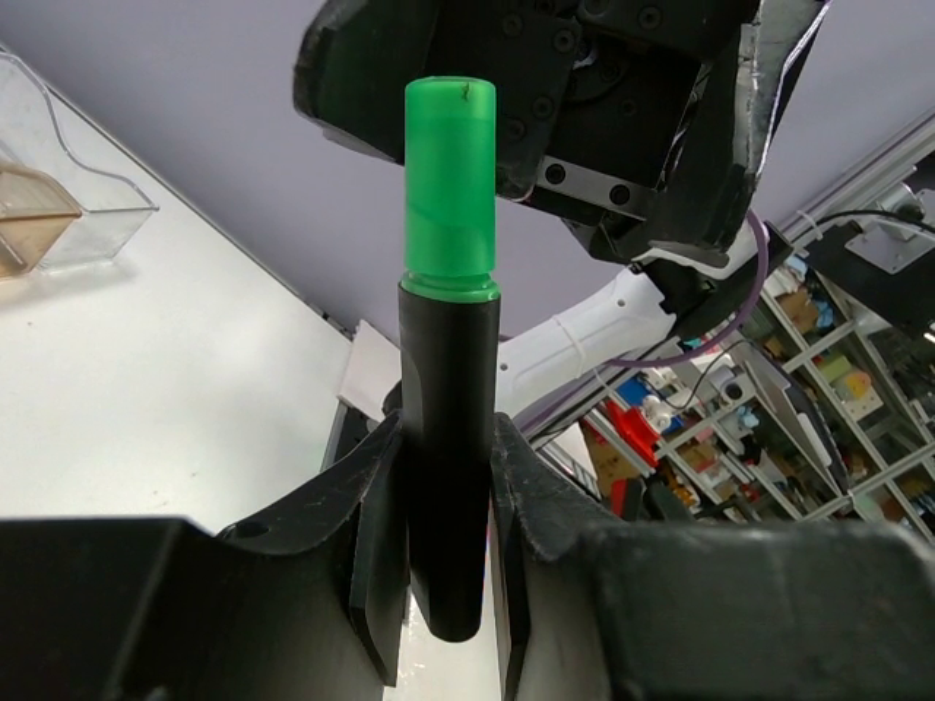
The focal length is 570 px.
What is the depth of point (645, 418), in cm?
148.7
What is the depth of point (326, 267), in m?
0.736
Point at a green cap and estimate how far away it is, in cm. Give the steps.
Pixel: (449, 110)
Endpoints: (449, 78), (449, 300)
Span in pixels = 300 - 78 = 222 px
Real span ≈ 3.5 cm
Distance = focal length * real span / span in pixels = 570 * 3.5 / 222 = 9.0 cm
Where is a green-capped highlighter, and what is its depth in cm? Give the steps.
Pixel: (449, 292)
Endpoints: (402, 359), (495, 359)
Span in pixels = 495 - 402 = 93 px
Real span ≈ 1.7 cm
Distance = focal length * real span / span in pixels = 570 * 1.7 / 93 = 10.4 cm
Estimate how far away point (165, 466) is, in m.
0.393
